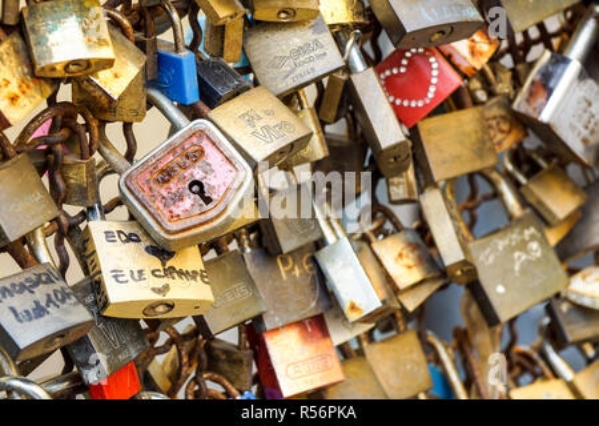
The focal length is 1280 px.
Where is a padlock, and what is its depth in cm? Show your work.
Pixel: (187, 183)
Endpoints: (101, 132), (230, 230)
Size in the image = sqrt((230 - 101)^2 + (230 - 132)^2) = 162 px
Physical size: about 6.4 cm
Distance from the camera = focal length * physical size / size in the image = 1280 * 6.4 / 162 = 50.6 cm
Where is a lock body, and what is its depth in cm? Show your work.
Pixel: (143, 274)
Endpoints: (84, 246), (210, 304)
Size in the image = sqrt((210 - 84)^2 + (304 - 246)^2) = 139 px
Physical size: about 5.4 cm
Distance from the camera = focal length * physical size / size in the image = 1280 * 5.4 / 139 = 49.7 cm
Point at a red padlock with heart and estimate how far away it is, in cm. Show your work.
Pixel: (417, 81)
Endpoints: (386, 93), (451, 68)
Size in the image = sqrt((451 - 386)^2 + (93 - 68)^2) = 70 px
Physical size: about 3.3 cm
Distance from the camera = focal length * physical size / size in the image = 1280 * 3.3 / 70 = 60.3 cm
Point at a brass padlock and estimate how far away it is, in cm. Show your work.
Pixel: (513, 260)
Endpoints: (498, 172), (519, 313)
Size in the image = sqrt((519 - 498)^2 + (313 - 172)^2) = 143 px
Physical size: about 7.2 cm
Distance from the camera = focal length * physical size / size in the image = 1280 * 7.2 / 143 = 64.4 cm
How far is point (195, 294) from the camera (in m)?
0.509
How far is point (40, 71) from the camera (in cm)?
48.7
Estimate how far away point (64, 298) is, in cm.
48.9
